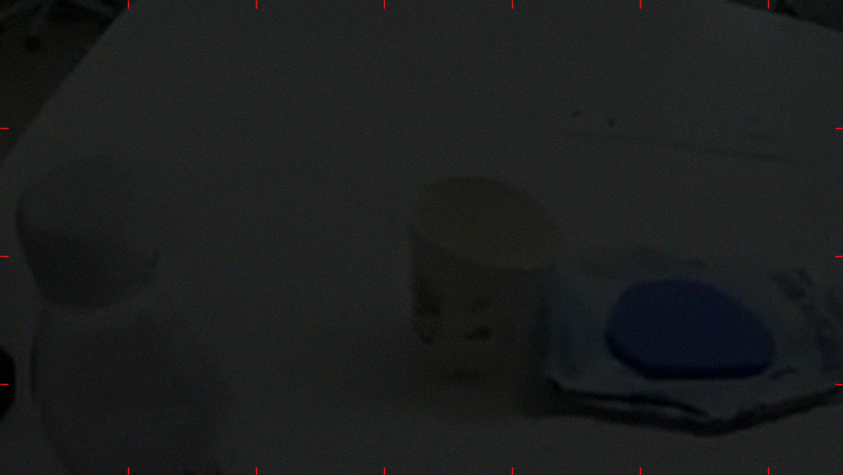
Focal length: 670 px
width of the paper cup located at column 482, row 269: 6.1 cm.
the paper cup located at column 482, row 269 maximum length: 9.8 cm.
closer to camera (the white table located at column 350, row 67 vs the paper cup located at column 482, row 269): The paper cup.
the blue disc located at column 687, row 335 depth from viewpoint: 36.7 cm.
